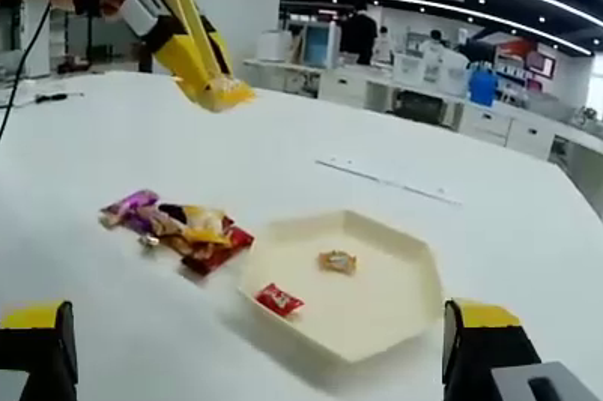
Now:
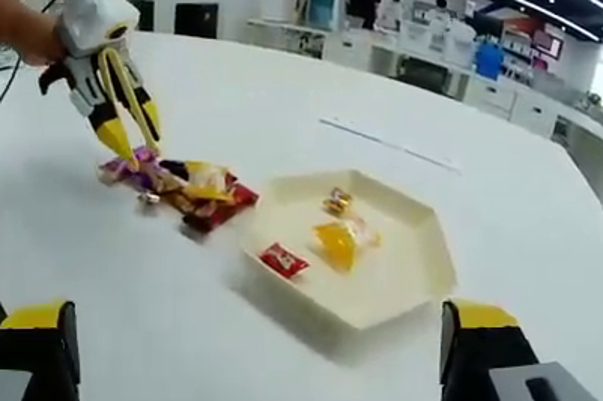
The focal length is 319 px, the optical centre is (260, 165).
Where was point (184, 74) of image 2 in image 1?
[182, 117]
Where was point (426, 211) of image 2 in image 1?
[420, 245]
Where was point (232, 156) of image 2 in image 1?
[227, 201]
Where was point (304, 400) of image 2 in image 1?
out of view
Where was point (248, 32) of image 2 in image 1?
[245, 72]
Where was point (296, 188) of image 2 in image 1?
[291, 230]
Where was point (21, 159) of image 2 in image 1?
[24, 200]
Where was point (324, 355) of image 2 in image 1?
[318, 388]
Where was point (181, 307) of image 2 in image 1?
[180, 344]
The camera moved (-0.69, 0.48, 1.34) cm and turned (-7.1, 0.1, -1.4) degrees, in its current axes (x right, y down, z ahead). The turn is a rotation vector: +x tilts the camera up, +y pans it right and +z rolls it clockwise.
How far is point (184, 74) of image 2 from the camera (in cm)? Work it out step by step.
Match in image 1: (182, 117)
Lens distortion: small
Corrected for the turn = (182, 117) rotated by (7.1, -0.1, 1.4) degrees = (181, 74)
Shift in x = 181 - 184 = -3 px, too small to triangulate
Depth ≈ 83.0 cm
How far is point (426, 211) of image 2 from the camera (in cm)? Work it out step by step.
Match in image 1: (420, 245)
Lens distortion: too large to triangulate
Depth ≈ 32.4 cm
